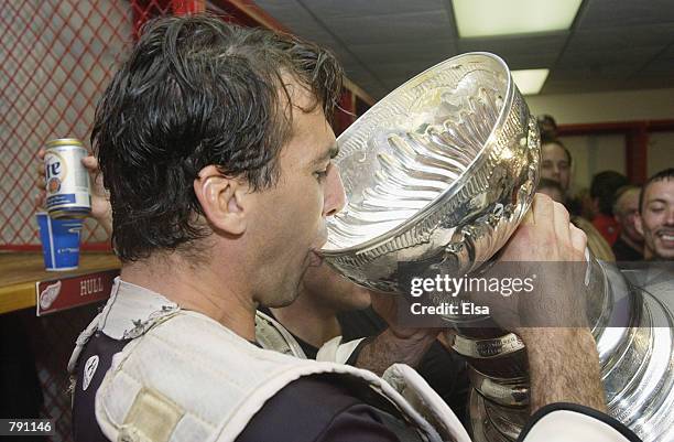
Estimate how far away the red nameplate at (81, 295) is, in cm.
100.3
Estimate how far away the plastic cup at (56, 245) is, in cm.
106.2
